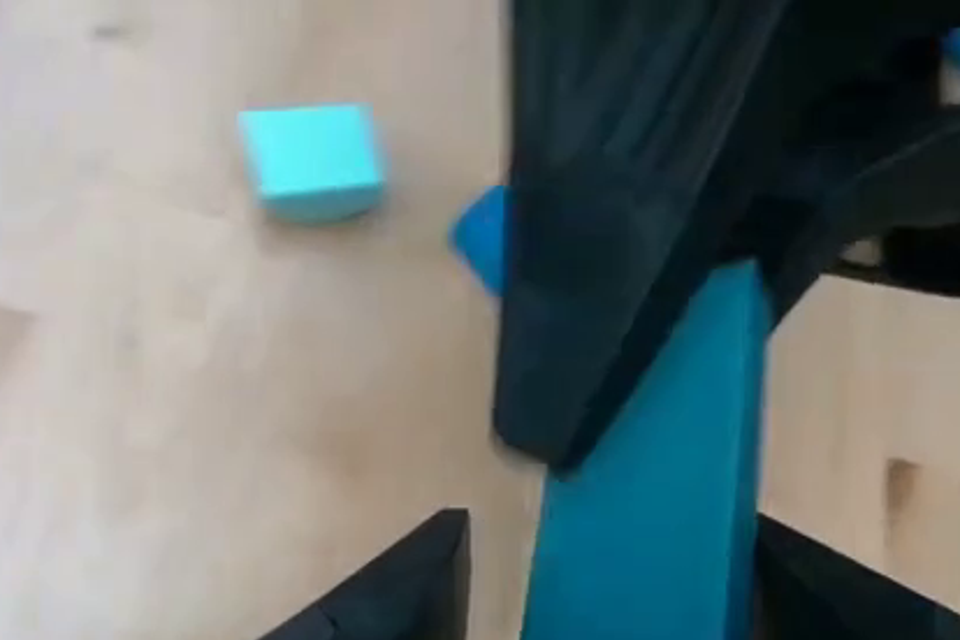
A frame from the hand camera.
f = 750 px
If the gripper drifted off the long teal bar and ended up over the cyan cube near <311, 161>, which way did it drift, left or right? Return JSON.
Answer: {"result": "left"}
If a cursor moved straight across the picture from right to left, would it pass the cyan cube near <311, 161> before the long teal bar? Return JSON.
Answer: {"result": "no"}
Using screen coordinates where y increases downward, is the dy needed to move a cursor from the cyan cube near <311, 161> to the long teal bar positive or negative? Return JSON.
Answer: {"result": "positive"}
